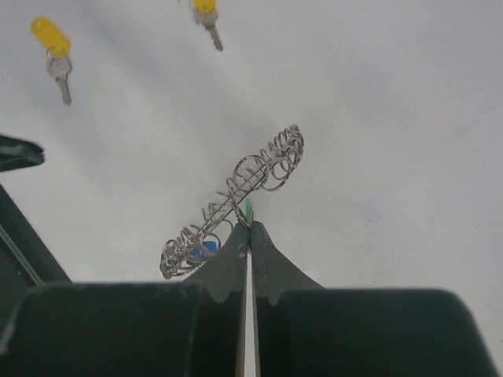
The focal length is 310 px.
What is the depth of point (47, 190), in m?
0.326
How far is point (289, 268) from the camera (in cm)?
9.0
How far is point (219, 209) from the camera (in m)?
0.324
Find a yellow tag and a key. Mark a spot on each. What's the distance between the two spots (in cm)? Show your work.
Yellow tag: at (48, 34), depth: about 32.5 cm
Key: at (58, 64), depth: about 32.5 cm
Gap across the image: about 3.3 cm
Depth gap = 32.5 - 32.5 = 0.0 cm
Straight-line distance = sqrt(gap across the image^2 + depth gap^2) = sqrt(3.3^2 + 0.0^2) = 3.3 cm
